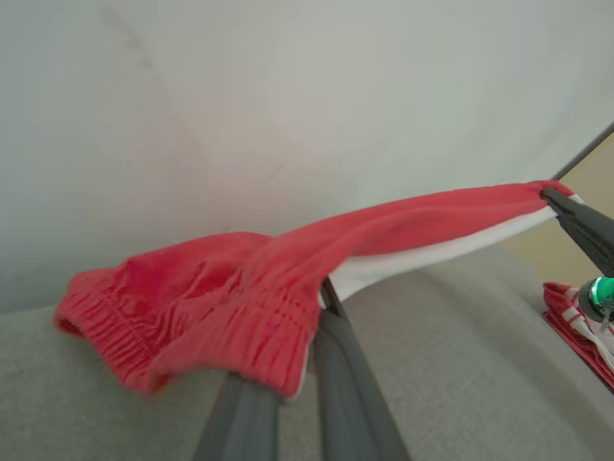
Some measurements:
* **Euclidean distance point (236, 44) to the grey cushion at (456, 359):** 28.0 cm
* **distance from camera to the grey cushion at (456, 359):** 22.4 cm
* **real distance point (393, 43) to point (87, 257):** 35.8 cm
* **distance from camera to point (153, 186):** 26.6 cm
